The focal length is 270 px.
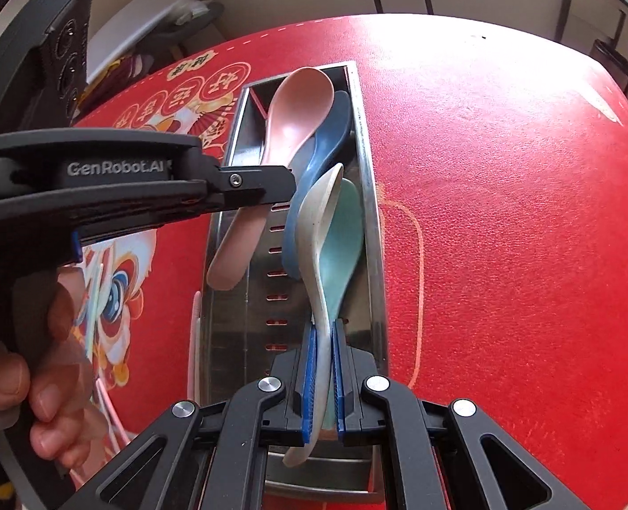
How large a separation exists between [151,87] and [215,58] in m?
0.140

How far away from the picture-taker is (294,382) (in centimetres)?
8.3

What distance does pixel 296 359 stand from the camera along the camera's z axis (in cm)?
9.5

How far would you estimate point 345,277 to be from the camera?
129 mm

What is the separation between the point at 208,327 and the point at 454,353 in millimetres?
138

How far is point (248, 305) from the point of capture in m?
0.174

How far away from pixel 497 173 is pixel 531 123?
85 millimetres

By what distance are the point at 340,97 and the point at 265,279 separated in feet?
0.482

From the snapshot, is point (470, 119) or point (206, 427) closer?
point (206, 427)

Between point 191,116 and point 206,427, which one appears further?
point 191,116

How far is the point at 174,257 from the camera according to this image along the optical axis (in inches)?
8.20

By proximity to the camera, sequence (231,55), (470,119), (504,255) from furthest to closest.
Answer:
(231,55)
(470,119)
(504,255)

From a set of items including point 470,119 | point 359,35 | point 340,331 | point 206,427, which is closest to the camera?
point 206,427

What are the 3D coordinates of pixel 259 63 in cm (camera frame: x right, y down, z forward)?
(-7.0, -24.2, 28.1)

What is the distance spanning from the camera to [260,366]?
160mm

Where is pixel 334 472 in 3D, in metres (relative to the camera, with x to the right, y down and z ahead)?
(0.009, 0.108, 0.105)

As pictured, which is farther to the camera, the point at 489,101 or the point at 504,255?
the point at 489,101

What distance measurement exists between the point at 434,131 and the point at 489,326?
0.494 ft

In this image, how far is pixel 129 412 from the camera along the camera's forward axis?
0.570ft

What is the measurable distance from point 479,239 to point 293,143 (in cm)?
12.9

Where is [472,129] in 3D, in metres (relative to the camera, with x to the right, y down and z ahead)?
(0.128, -0.104, 0.180)

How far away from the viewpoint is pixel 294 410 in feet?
0.231

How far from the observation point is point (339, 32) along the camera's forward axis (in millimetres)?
271
